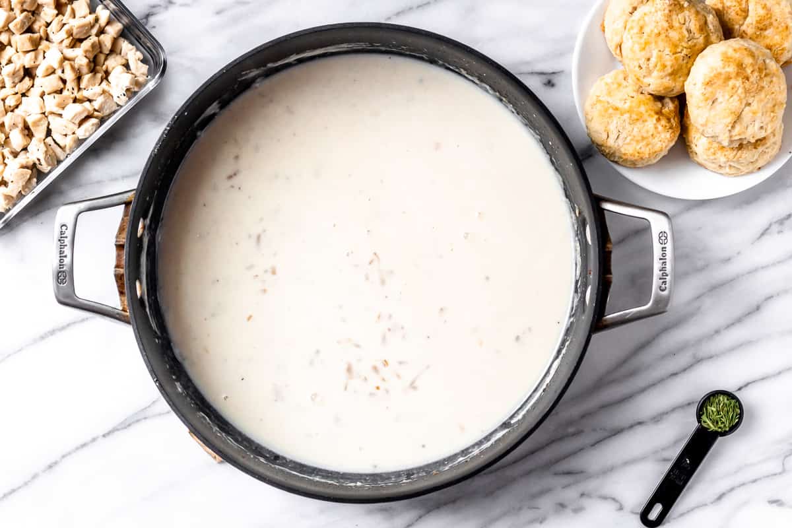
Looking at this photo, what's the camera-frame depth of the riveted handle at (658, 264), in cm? about 77.6 centimeters
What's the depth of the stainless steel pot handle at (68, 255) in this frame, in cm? about 78.8 centimeters
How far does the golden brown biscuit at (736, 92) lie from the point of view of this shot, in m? about 0.759 meters
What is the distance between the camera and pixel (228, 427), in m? about 0.813 meters
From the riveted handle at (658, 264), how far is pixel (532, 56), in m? about 0.177 meters
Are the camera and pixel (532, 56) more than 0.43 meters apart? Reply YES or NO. YES
